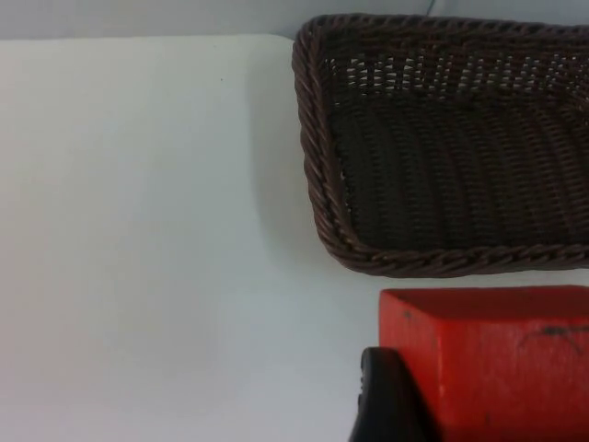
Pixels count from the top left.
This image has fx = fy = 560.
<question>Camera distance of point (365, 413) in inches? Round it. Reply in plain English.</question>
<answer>It's roughly 3 inches from the lens.</answer>
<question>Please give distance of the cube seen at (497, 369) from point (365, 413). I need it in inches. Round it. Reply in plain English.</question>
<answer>1 inch or so.</answer>
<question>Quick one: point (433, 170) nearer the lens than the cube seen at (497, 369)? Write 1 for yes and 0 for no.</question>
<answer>0</answer>
